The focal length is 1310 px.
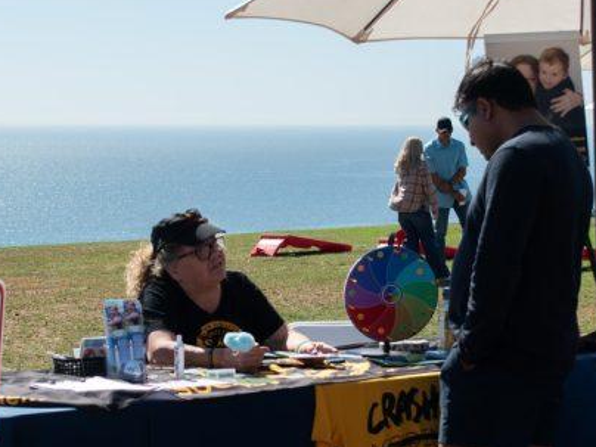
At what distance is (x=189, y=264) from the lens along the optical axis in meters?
5.03

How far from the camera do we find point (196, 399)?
4.00m

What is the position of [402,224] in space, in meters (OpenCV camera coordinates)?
(1.11, 0.02, 14.05)

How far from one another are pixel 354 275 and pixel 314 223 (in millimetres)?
34815

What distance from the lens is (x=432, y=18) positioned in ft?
21.4

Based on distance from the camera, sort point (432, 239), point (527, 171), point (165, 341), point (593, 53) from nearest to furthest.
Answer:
point (527, 171) < point (165, 341) < point (593, 53) < point (432, 239)

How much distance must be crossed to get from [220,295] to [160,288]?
25cm

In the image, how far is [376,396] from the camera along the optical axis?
427cm

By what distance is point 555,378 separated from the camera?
4189 millimetres

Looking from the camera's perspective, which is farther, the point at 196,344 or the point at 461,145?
the point at 461,145

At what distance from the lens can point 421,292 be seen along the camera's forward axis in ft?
16.1

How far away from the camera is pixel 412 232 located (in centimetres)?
1377

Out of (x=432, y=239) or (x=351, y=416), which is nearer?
(x=351, y=416)

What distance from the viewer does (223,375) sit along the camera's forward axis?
4.41m

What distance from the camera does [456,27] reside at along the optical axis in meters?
6.59

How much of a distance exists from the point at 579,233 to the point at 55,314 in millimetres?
9273

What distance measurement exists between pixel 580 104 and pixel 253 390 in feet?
7.47

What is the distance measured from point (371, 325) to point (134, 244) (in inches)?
701

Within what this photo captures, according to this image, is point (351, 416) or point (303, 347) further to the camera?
point (303, 347)

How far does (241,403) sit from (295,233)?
18.7 meters

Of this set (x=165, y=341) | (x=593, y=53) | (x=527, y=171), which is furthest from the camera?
(x=593, y=53)

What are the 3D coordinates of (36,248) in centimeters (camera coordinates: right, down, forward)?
(-456, 44, 2273)

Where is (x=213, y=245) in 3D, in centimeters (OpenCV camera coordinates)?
(-33, 9, 502)
